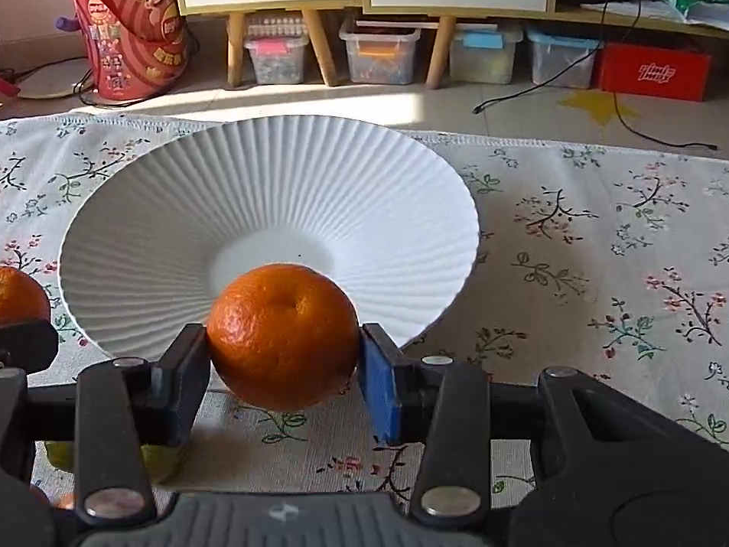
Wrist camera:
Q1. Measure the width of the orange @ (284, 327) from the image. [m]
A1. Around 0.035 m

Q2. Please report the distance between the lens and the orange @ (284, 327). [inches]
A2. Around 5.0 in

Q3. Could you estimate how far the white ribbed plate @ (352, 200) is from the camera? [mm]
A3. Around 320 mm

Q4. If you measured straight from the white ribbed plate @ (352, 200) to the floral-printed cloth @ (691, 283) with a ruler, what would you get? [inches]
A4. Around 8.2 in

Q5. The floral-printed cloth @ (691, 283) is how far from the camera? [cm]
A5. Around 26.1 cm

